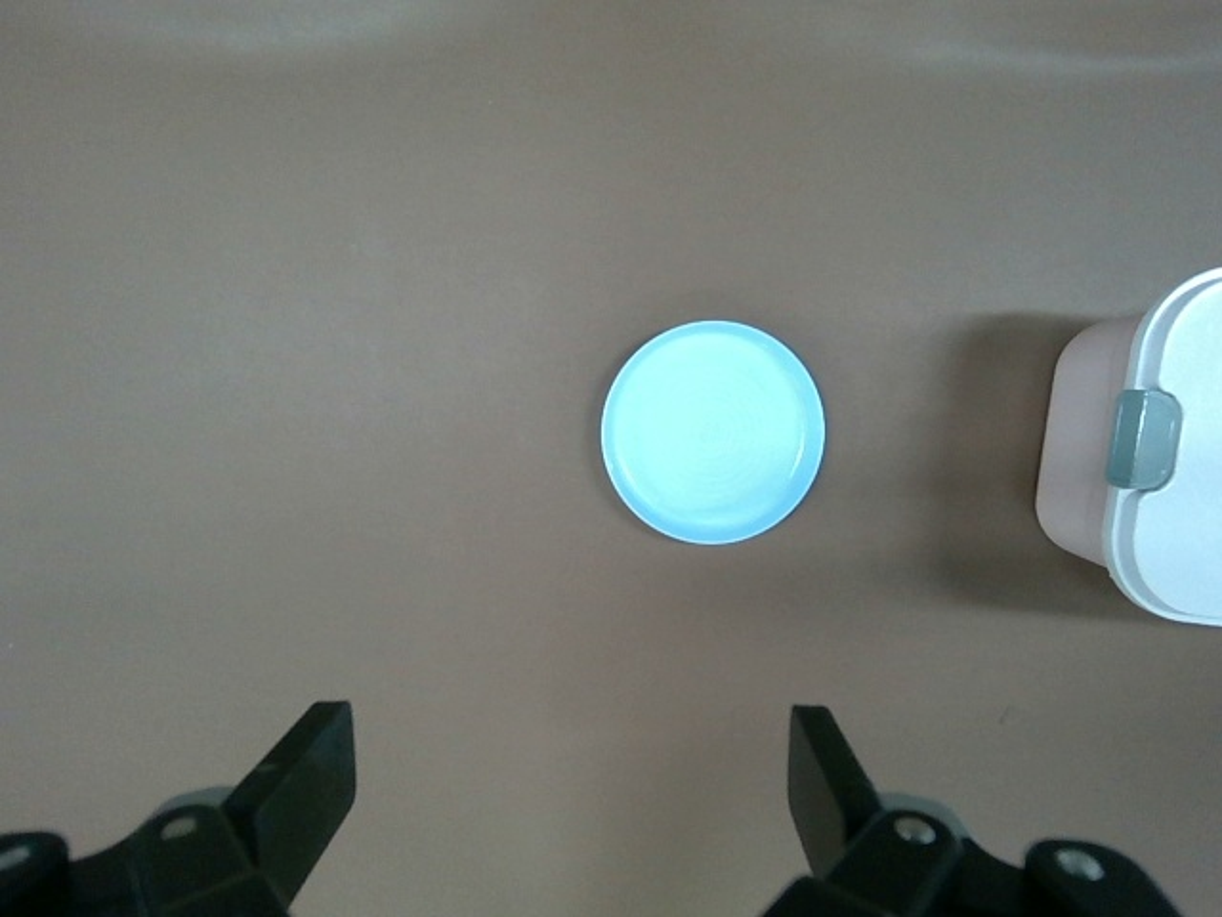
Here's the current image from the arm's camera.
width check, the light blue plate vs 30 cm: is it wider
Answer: no
